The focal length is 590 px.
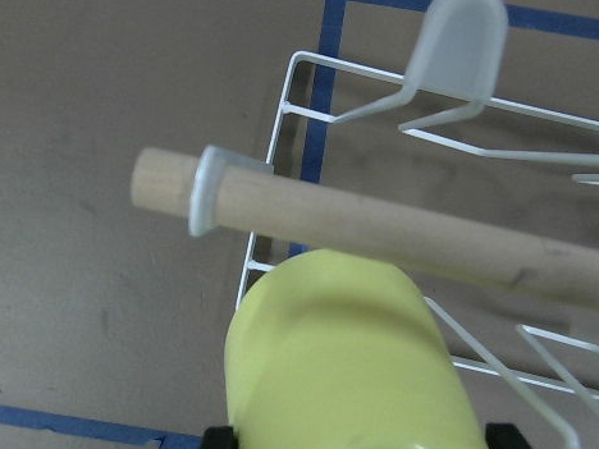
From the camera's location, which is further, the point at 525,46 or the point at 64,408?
the point at 64,408

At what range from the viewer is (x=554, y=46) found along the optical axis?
287mm

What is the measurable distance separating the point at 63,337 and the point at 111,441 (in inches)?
2.39

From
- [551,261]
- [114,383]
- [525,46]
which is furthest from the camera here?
[114,383]

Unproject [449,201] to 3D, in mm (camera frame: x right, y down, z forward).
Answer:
(75, -12, 295)

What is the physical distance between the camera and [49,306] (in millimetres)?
308

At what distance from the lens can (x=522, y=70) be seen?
0.29 metres

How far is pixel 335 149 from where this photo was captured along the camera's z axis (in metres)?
0.29

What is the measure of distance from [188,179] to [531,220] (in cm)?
22.0

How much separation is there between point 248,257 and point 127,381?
0.306 ft

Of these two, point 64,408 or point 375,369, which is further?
point 64,408

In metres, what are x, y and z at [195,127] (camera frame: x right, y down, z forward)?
(-0.052, -0.049, 0.298)

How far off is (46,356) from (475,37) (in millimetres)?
268

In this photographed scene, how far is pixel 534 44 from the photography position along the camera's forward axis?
0.944 feet

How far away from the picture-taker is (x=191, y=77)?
0.974 ft

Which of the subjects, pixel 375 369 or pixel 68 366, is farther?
pixel 68 366

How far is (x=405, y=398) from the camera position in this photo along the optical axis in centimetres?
12.8

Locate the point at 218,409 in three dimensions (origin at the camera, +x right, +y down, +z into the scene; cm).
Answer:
(-4.2, 9.6, 30.7)

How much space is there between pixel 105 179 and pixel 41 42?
7.4cm

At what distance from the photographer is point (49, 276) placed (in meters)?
0.31

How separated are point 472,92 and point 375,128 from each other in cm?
15.7

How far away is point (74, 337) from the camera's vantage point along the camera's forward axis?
308 millimetres

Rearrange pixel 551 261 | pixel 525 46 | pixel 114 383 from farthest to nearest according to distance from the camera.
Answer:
pixel 114 383 > pixel 525 46 > pixel 551 261
